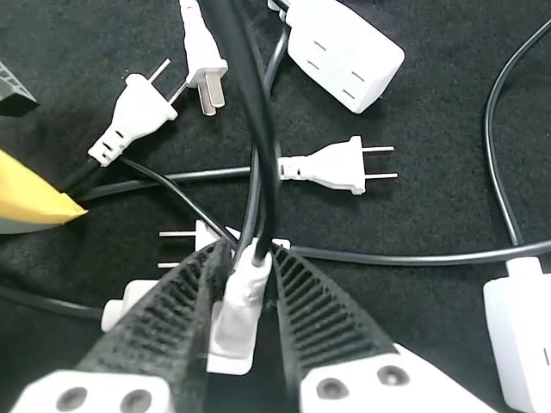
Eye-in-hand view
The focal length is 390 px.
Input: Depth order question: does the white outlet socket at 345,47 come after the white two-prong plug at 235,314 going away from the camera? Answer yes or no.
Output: Yes.
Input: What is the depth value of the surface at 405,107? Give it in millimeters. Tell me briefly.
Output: Measured from the camera, the surface at 405,107 is 192 millimeters away.
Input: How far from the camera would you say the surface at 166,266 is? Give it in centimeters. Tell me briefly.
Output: The surface at 166,266 sits 16.2 centimeters from the camera.
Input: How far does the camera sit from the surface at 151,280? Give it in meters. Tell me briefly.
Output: The camera is separated from the surface at 151,280 by 0.162 meters.
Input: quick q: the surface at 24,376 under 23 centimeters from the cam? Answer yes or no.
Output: Yes.
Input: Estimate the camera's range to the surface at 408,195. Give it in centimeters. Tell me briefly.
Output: The z-distance from the camera to the surface at 408,195 is 17.8 centimeters.
